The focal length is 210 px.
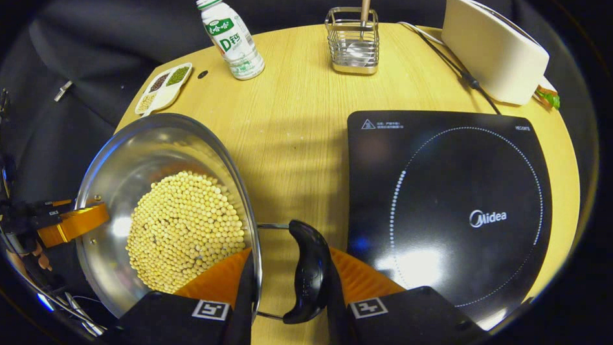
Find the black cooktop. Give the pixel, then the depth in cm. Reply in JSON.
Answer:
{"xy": [447, 206], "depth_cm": 15.8}

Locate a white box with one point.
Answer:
(492, 57)

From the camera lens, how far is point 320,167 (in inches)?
10.10

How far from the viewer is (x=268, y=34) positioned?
1.415 feet

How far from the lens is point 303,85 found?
321mm

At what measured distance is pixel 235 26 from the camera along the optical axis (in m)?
0.24

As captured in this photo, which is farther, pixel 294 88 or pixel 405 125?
pixel 294 88

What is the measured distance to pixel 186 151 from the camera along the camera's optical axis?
19.2 centimetres

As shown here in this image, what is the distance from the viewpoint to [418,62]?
29.3 cm

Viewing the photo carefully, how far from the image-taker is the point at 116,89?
49.2 centimetres

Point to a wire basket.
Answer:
(351,48)

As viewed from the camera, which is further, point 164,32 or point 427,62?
point 164,32

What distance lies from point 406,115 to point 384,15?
49.3 centimetres

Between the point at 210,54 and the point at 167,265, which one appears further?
the point at 210,54

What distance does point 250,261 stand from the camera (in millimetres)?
120

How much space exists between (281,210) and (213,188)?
0.09 m

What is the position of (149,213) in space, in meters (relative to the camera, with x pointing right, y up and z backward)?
(-0.200, -0.065, -0.209)

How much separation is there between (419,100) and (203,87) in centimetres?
42.6

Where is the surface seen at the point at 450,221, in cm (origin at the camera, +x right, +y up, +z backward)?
(13.3, -5.3, -15.3)

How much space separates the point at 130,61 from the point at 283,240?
81.3cm
